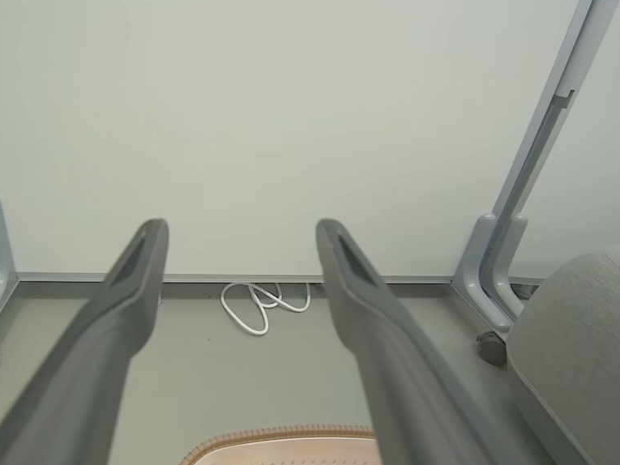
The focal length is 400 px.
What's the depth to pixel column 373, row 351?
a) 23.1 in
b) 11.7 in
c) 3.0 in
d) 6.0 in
c) 3.0 in
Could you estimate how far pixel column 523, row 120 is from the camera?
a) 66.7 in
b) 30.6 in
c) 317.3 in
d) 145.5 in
b) 30.6 in
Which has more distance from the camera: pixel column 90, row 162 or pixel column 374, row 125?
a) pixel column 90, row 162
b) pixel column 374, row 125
b) pixel column 374, row 125
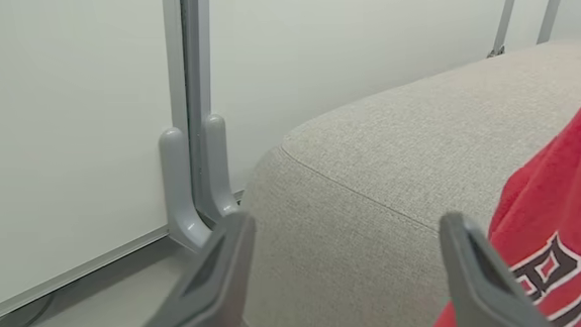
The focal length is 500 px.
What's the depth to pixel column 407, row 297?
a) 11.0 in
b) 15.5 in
b) 15.5 in
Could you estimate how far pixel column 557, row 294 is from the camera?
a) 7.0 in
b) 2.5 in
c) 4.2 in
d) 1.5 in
a) 7.0 in
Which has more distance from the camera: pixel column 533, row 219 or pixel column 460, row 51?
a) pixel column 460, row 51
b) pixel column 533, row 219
a) pixel column 460, row 51
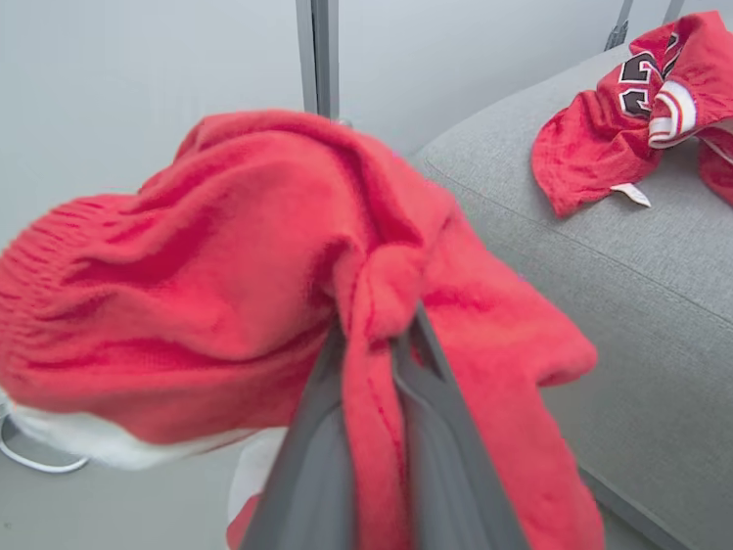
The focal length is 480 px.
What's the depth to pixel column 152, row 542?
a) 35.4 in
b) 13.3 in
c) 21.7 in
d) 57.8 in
c) 21.7 in
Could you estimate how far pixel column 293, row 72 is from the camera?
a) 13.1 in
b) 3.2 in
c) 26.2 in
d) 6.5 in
c) 26.2 in
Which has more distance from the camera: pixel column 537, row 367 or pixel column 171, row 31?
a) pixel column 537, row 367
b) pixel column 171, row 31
b) pixel column 171, row 31
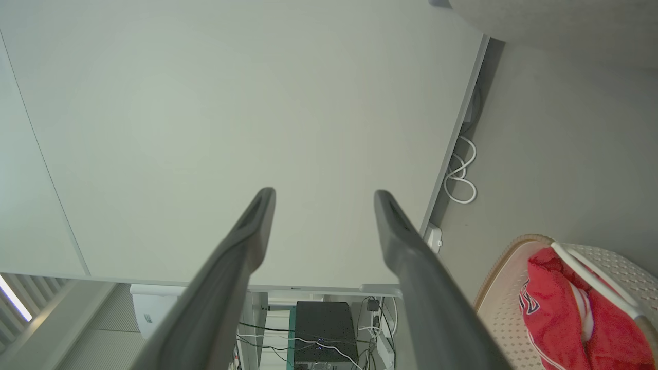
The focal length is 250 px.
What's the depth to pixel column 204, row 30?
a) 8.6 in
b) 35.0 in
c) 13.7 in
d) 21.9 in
d) 21.9 in
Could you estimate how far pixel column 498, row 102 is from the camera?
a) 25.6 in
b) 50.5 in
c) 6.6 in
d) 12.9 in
a) 25.6 in
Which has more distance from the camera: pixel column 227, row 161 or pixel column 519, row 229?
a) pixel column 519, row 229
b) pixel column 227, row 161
b) pixel column 227, row 161
